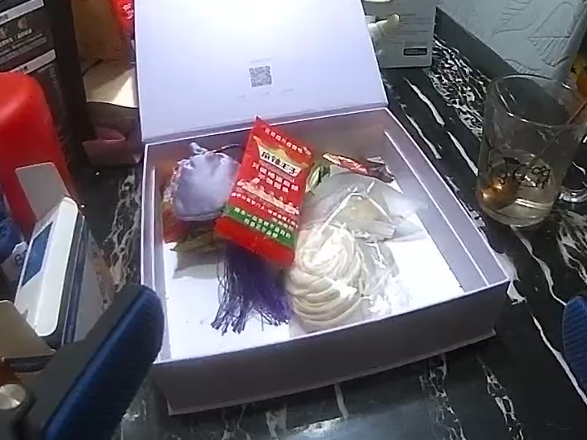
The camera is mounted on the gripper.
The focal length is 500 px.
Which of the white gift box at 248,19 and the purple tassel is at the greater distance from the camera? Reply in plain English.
The white gift box is further away.
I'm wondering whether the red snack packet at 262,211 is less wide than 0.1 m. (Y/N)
Y.
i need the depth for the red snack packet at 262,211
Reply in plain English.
0.341 m, roughly.
